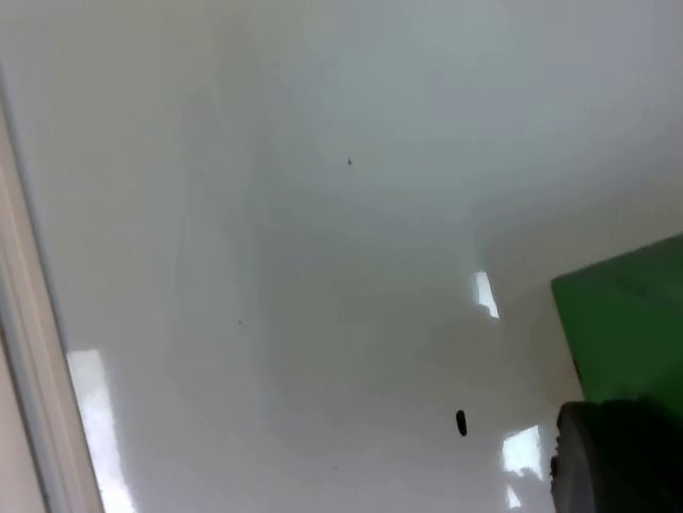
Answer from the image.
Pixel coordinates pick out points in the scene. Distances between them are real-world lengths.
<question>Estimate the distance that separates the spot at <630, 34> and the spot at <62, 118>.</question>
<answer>11.8 centimetres</answer>
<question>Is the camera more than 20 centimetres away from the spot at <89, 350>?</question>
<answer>no</answer>
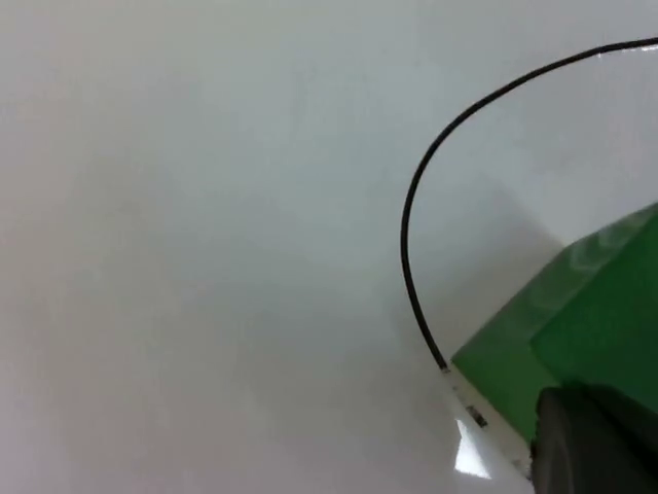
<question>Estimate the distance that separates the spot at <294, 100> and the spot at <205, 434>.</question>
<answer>9.7 centimetres</answer>
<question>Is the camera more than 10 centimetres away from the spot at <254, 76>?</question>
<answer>yes</answer>
